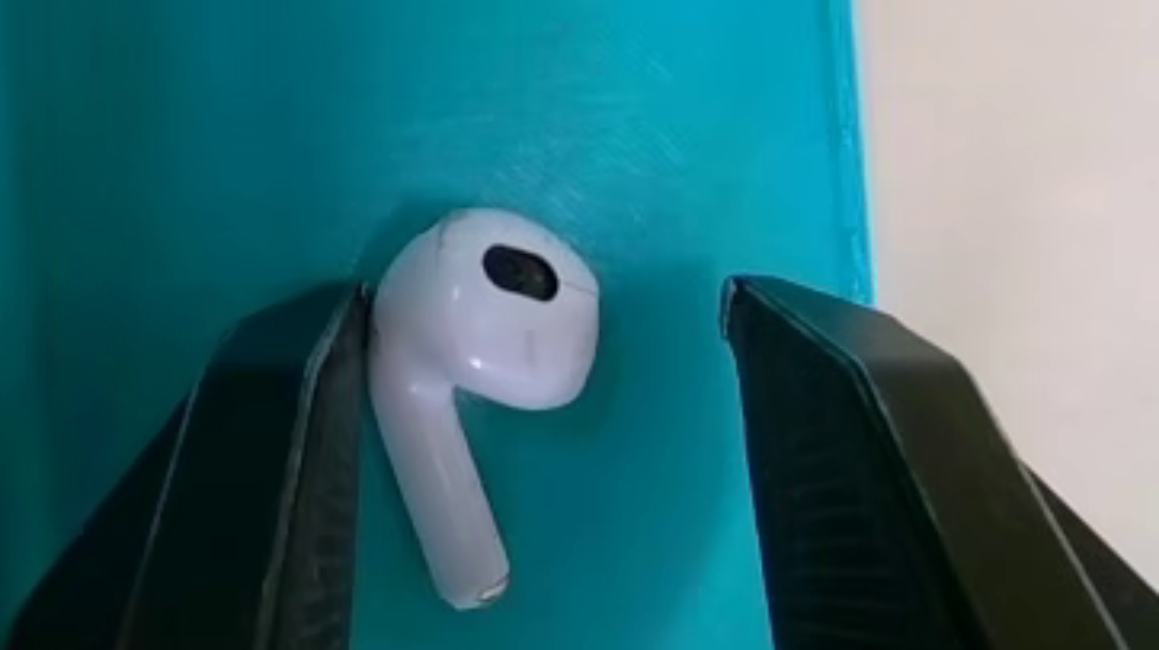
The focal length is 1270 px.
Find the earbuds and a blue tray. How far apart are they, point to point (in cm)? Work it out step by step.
Earbuds: at (465, 357), depth ≈ 10.0 cm
Blue tray: at (113, 4), depth ≈ 10.1 cm
Offset in the image plane ≈ 4.0 cm
Depth offset = 10.1 - 10.0 = 0.1 cm
Distance = √(offset in the image plane² + depth offset²) = √(4.0² + 0.1²) = 4.0 cm
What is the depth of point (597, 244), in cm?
11.5
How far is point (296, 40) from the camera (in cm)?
10.3
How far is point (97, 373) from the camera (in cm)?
9.8
